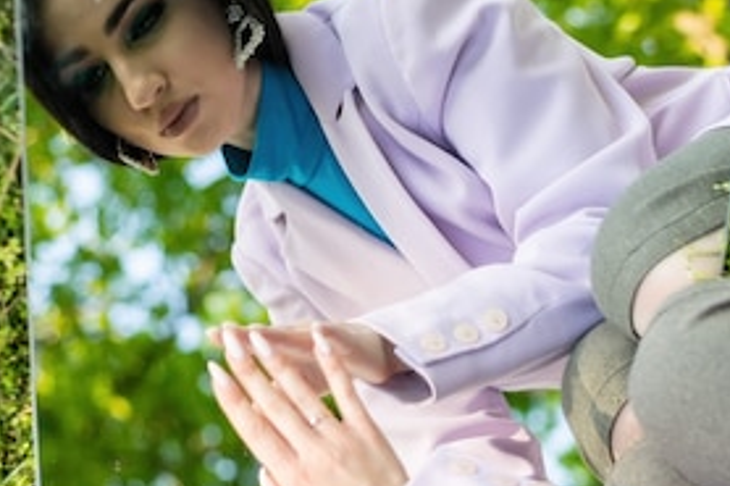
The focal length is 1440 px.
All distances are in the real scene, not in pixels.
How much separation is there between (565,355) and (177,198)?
1.23 feet

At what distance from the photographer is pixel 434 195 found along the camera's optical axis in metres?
1.24

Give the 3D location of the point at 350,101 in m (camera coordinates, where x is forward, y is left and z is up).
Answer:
(1.21, 0.01, 0.12)

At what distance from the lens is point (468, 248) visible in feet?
4.15

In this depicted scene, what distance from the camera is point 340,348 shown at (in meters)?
1.21

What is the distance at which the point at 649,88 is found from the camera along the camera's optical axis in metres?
1.25

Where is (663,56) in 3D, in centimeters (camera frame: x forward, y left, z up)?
(125, -26, 16)

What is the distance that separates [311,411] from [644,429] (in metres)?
0.27

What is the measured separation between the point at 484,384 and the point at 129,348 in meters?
0.31

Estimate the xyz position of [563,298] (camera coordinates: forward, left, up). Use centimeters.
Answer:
(126, -18, -5)

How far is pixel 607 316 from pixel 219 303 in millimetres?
339

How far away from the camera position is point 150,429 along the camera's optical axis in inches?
49.7

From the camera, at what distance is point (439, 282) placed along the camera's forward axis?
1.25 meters

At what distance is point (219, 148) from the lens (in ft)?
3.88

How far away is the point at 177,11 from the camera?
114 centimetres

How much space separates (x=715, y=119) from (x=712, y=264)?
13cm

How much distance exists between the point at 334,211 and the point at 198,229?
0.38ft

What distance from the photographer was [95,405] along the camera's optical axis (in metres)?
1.27
